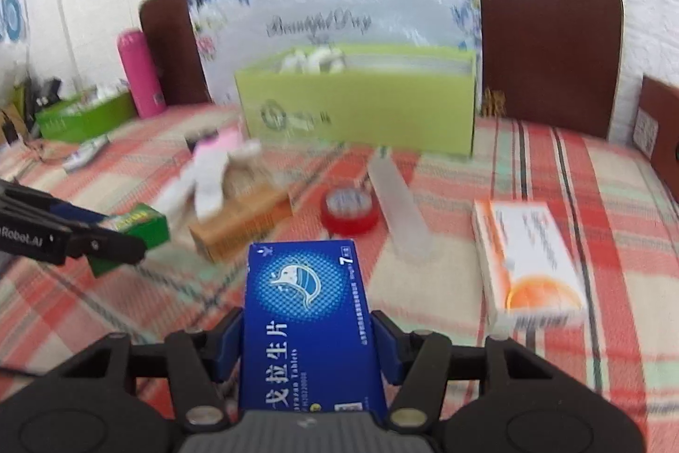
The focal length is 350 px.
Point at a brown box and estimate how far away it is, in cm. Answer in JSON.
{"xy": [246, 216], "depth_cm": 26.8}
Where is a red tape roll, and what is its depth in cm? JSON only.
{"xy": [350, 212], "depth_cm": 26.4}
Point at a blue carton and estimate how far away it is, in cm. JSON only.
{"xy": [308, 345], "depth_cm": 12.2}
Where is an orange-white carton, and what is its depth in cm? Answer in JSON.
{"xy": [532, 283], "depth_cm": 18.1}
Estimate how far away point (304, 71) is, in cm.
35.0
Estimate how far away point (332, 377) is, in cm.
11.2
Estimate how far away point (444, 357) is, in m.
0.080
